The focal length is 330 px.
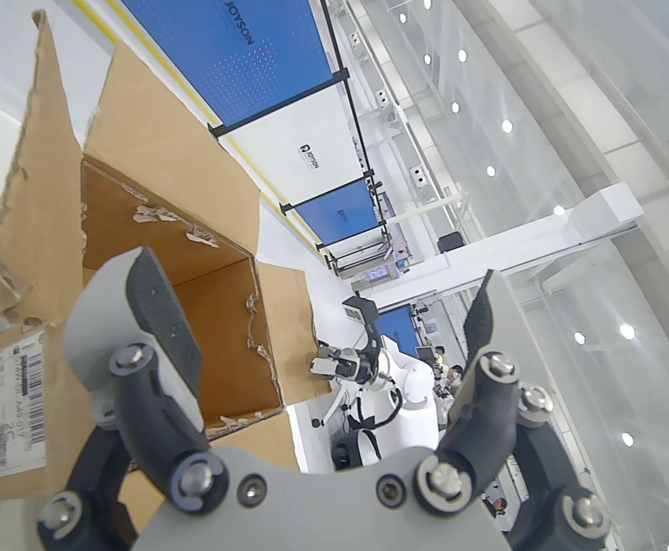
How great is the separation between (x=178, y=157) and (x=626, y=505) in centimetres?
799.7

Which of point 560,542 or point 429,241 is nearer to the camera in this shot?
point 560,542

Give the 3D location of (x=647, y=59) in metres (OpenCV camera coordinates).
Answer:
(3.919, -2.686, 3.753)

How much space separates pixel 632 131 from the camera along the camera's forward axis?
4.343 m

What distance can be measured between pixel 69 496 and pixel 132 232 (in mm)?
355

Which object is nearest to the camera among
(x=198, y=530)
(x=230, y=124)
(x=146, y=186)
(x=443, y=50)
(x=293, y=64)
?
(x=198, y=530)

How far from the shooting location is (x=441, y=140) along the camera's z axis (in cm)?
687.4

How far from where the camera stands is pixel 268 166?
9.862 feet

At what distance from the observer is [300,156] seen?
2.973 m

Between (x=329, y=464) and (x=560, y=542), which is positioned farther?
(x=329, y=464)

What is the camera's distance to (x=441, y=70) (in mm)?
6646

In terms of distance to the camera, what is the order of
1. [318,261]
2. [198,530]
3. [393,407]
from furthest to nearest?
[318,261] > [393,407] > [198,530]

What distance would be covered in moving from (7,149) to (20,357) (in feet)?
0.944

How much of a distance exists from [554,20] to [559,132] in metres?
1.726

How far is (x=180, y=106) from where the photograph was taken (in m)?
0.352

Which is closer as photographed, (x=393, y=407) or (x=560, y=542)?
(x=560, y=542)

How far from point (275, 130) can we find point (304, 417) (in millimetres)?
2293

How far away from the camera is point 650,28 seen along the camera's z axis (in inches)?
138.05

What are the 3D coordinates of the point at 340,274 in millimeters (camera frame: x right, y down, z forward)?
(106, -29, 5547)

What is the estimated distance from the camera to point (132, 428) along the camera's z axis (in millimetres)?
69

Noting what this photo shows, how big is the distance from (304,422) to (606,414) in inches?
233.53

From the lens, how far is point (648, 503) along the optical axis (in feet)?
16.576

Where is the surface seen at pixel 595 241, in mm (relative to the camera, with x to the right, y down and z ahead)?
(3571, -463, 4513)
